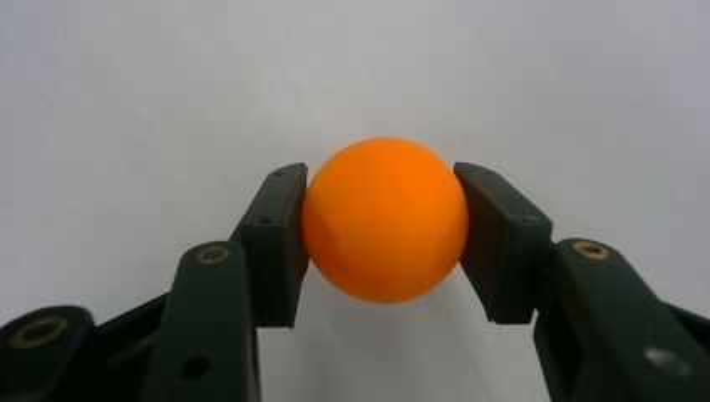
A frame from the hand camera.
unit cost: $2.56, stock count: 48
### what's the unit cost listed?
$2.56

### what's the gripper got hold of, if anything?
an orange ball

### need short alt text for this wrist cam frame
Orange ball held between two dark gripper fingers

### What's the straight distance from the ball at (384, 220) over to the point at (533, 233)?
3.2 cm

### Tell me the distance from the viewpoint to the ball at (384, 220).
8.5 cm

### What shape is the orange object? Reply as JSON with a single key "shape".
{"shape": "sphere"}

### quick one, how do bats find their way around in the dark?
Most bats use echolocation, making calls and listening for the echoes.

